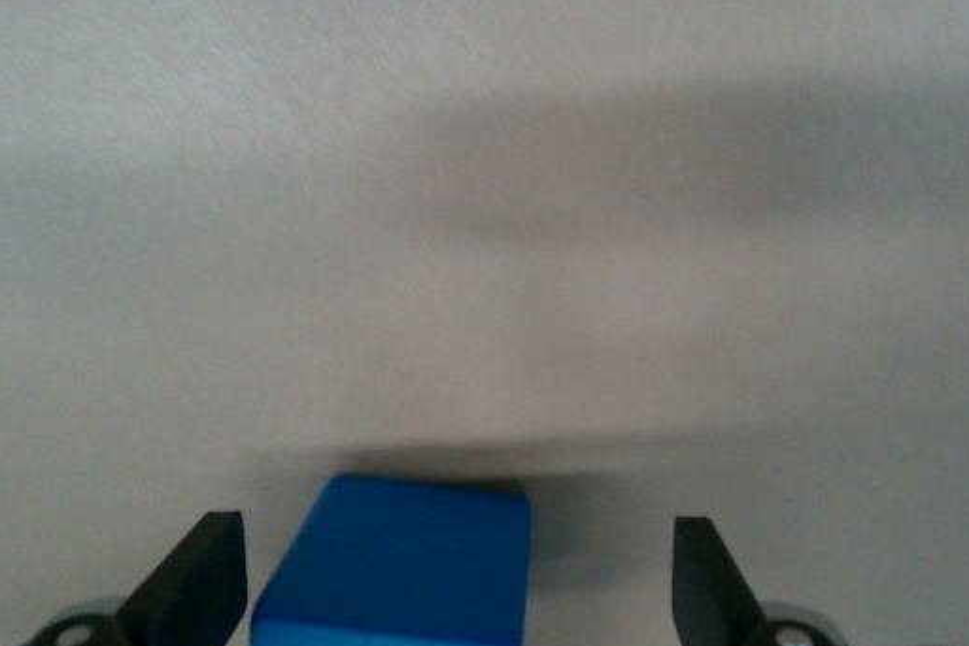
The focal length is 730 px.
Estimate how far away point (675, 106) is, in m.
0.148
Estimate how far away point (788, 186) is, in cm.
15.1
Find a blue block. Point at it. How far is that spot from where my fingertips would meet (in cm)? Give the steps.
Where the fingertips would meet: pixel (466, 535), depth ≈ 16.4 cm
Blue block: pixel (390, 611), depth ≈ 12.8 cm
Forward = object depth − fingertip depth = 12.8 − 16.4 = -3.6 cm
Right of the fingertips ≈ -1.1 cm
Down from the fingertips ≈ 0.1 cm
Total distance = √(forward² + right² + down²) = √((-3.6)² + (-1.1)² + 0.1²) = 3.8 cm
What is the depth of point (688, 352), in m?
0.160
